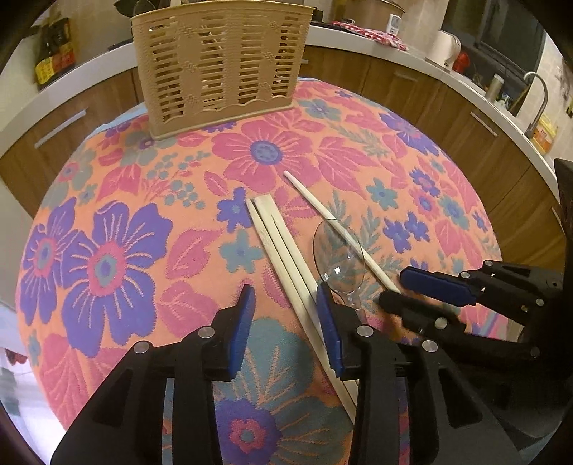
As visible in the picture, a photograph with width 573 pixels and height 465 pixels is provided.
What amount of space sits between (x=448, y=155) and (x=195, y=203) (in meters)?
1.023

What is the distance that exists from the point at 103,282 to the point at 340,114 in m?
0.327

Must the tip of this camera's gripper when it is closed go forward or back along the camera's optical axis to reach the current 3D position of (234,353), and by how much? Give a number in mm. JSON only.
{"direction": "back", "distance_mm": 59}

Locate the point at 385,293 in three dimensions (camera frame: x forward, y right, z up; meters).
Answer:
(0.133, 0.066, -0.038)

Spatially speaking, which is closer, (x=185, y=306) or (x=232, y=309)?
(x=232, y=309)

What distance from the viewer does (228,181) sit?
17.2 cm

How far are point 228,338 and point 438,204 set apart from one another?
24.2 cm

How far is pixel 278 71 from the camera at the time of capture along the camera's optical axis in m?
0.201

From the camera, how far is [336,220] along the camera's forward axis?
164 mm

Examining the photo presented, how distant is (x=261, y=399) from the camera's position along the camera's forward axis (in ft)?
0.318

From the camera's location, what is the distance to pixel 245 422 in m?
0.088

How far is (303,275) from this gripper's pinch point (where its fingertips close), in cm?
1.6

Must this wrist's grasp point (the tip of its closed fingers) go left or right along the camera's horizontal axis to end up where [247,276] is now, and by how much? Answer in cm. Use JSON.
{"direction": "left", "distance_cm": 2.4}

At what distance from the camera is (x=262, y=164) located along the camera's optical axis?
7.38 inches

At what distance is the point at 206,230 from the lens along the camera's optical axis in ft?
0.480

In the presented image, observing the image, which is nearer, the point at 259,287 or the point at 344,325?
the point at 344,325

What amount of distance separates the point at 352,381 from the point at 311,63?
1.897ft

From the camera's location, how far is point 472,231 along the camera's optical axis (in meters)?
0.192

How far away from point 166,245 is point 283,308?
0.089 metres

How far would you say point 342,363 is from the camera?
65 mm

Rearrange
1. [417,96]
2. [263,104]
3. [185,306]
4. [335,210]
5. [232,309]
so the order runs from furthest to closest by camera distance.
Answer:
[417,96], [263,104], [335,210], [185,306], [232,309]

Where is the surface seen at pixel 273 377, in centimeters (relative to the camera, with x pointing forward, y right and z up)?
(10.5, -0.7, -7.9)

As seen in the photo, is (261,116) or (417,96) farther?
(417,96)

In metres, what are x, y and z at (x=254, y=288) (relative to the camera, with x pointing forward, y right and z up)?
(0.131, -0.019, -0.032)

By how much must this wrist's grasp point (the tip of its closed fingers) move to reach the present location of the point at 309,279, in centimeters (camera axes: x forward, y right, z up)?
(0.4, 1.4, 0.8)

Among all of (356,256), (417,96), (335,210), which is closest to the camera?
(356,256)

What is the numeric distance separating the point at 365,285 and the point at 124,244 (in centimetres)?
17.6
